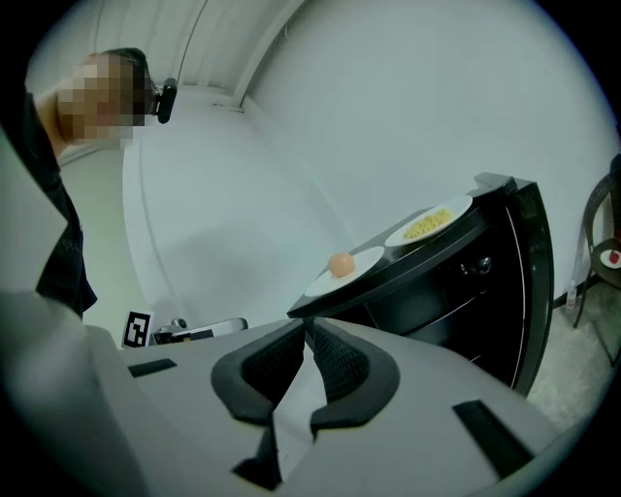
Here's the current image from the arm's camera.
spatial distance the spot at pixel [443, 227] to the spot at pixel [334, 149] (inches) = 33.2
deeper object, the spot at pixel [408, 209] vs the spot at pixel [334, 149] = spot at pixel [334, 149]
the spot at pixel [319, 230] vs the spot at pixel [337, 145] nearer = spot at pixel [337, 145]
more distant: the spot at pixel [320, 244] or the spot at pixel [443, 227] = spot at pixel [320, 244]
